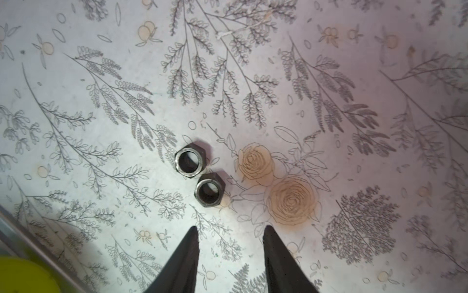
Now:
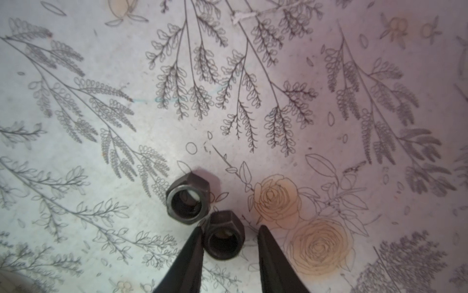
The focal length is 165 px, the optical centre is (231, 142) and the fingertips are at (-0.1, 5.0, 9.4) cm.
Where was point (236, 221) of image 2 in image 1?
[225, 178]
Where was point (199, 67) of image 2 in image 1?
[196, 69]
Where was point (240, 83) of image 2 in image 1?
[224, 78]
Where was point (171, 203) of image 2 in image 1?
[178, 161]
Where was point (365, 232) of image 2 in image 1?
[328, 188]
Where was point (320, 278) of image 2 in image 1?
[295, 228]
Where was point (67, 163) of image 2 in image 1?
[108, 139]
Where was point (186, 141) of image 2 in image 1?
[188, 120]
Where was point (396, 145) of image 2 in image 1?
[342, 117]
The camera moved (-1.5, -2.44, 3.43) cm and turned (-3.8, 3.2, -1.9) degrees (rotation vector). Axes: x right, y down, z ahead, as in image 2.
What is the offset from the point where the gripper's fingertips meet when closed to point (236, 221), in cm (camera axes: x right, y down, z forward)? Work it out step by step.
In image 1: (225, 178)
Lens distortion: small
Without the rotation = (225, 178) rotated by (3.8, -3.2, 1.9) degrees = (215, 166)
Disparity in y = 166 - 221 = -55 px
Pixels from centre = 166 - 142 = 24 px
Depth = (focal length × move down - pixels from centre × move ahead) / disparity = (165 × (-2.44) - 24 × 3.43) / (-55) = (-402.6 - 82.32) / (-55) = -484.92 / (-55) = 8.8 cm
Right of the camera ≈ 0.3 cm
Down from the camera ≈ 3.9 cm
From the fingertips = (right, down, depth) - fingertips = (0.3, 3.9, 8.8) - (-0.1, 5.0, 9.4) = (0.4, -1.1, -0.6) cm
Between the fingers? maybe
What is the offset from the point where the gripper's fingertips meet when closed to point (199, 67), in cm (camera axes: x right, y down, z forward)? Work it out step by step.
In image 1: (196, 69)
Lens distortion: small, but non-square pixels can throw off triangulation
Depth ≈ 8.1 cm
Right of the camera ≈ -1.6 cm
Down from the camera ≈ -3.5 cm
From the fingertips = (right, down, depth) - fingertips = (-1.6, -3.5, 8.1) - (-0.1, 5.0, 9.4) = (-1.5, -8.5, -1.3) cm
Between the fingers? no
